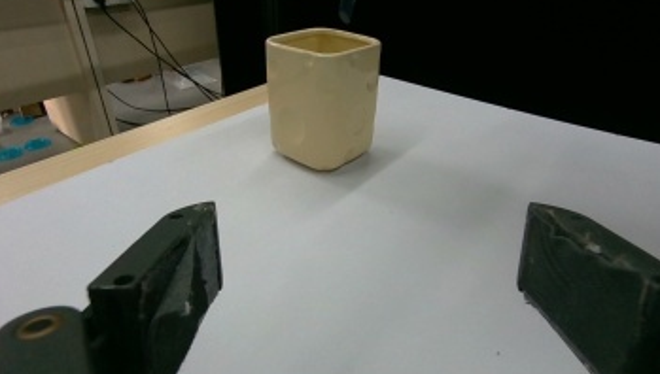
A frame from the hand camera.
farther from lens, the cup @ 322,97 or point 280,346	The cup @ 322,97.
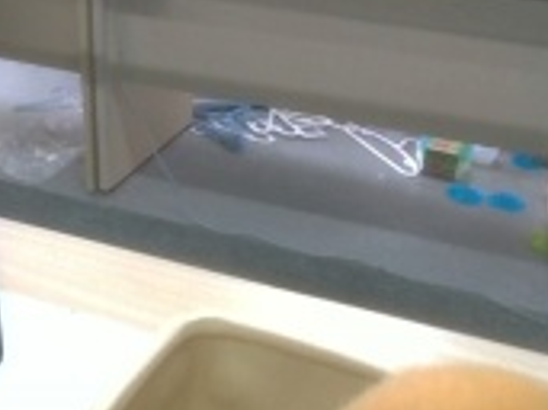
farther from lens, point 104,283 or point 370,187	Point 370,187.
